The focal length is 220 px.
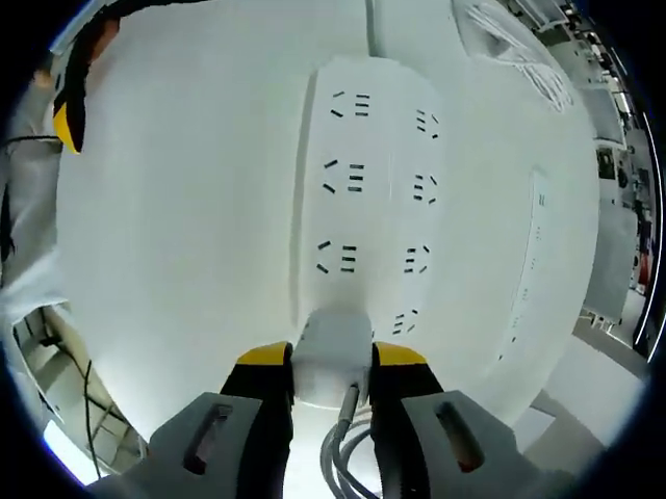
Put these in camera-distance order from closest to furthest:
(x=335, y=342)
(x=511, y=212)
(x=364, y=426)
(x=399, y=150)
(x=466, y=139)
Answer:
(x=335, y=342), (x=399, y=150), (x=466, y=139), (x=511, y=212), (x=364, y=426)

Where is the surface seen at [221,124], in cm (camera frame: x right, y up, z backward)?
(-7.7, 8.8, -12.3)

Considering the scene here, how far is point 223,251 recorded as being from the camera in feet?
0.464

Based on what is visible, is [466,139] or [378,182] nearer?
[378,182]

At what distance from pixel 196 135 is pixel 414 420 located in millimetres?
196

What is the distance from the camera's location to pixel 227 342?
0.510 ft

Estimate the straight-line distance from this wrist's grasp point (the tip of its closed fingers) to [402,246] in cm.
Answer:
6.5

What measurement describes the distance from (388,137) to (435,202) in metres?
0.052

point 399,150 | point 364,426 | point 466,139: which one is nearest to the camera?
point 399,150

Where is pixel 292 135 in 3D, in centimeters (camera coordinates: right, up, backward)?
(-2.6, 7.7, -13.4)

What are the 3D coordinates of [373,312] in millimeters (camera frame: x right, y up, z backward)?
(26, -40, -134)

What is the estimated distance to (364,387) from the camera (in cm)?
8.2

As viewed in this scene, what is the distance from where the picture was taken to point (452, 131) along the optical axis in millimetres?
150

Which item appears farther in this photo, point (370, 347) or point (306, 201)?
point (306, 201)

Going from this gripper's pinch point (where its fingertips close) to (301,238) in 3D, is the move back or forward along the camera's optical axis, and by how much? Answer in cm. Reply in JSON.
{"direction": "forward", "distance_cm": 2.1}

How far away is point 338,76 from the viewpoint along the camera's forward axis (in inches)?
4.27

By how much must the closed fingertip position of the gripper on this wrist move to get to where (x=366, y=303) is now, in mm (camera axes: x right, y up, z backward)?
(10, 23, -5)

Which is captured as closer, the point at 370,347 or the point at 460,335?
the point at 370,347

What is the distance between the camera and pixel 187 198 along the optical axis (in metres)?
0.130

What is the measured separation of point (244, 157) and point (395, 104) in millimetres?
105

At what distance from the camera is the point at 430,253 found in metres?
0.139

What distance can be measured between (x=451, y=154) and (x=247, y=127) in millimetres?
161

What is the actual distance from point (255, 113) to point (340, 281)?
12.7cm

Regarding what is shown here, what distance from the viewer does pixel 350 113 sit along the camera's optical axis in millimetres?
113

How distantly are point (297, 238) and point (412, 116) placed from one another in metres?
0.113

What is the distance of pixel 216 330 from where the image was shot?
15.2cm

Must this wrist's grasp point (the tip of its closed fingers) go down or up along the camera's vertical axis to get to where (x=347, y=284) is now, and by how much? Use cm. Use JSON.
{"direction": "up", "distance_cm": 3.5}
